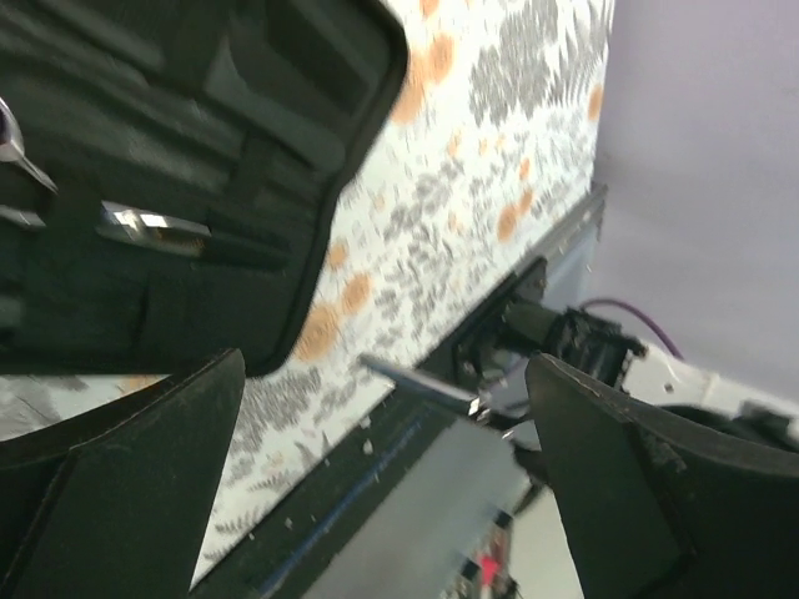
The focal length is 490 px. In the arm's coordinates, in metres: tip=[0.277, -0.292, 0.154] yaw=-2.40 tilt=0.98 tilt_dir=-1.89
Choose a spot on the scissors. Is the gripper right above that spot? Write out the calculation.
Scissors: pixel (458, 402)
Where the gripper would land: (165, 266)
Error right in the image ≈ 0.055 m
Error up in the image ≈ -0.049 m
Image right, in the arm's axes = (cos(yaw), sin(yaw)) = (cos(-2.40), sin(-2.40)) = (-0.737, -0.675)
Image up, in the arm's axes = (-sin(yaw), cos(yaw)) = (0.675, -0.737)
Move = error right × image right + error up × image up = 0.055 × (-0.737, -0.675) + (-0.049) × (0.675, -0.737) = (-0.074, -0.001) m
Target = tip + move = (0.277, -0.292) + (-0.074, -0.001) = (0.203, -0.293) m
Distance to move = √((-0.074)² + (-0.001)²) = 0.074 m
Lined up (within 0.02 m)? 0.074 ≥ 0.02, so no
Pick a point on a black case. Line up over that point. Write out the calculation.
Black case: pixel (226, 115)
Where the gripper would land: (165, 266)
Error right in the image ≈ 0.039 m
Error up in the image ≈ 0.062 m
Image right, in the arm's axes = (cos(yaw), sin(yaw)) = (cos(-2.40), sin(-2.40)) = (-0.737, -0.675)
Image up, in the arm's axes = (-sin(yaw), cos(yaw)) = (0.675, -0.737)
Move = error right × image right + error up × image up = 0.039 × (-0.737, -0.675) + 0.062 × (0.675, -0.737) = (0.013, -0.072) m
Target = tip + move = (0.277, -0.292) + (0.013, -0.072) = (0.290, -0.364) m
Distance to move = √(0.013² + (-0.072)²) = 0.073 m
Lined up before the move (within 0.02 m)? 0.073 ≥ 0.02, so no
